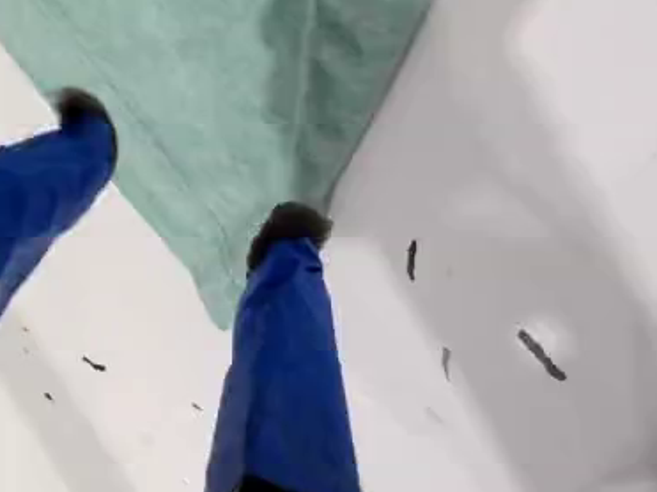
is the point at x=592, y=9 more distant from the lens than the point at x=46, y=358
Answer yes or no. No
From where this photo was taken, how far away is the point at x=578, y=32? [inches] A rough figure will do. About 8 inches
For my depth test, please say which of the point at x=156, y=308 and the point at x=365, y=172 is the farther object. The point at x=156, y=308
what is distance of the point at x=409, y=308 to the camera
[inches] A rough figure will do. About 9 inches
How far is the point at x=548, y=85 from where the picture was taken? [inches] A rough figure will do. About 8 inches
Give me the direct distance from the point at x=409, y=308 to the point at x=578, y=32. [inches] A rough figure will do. About 3 inches
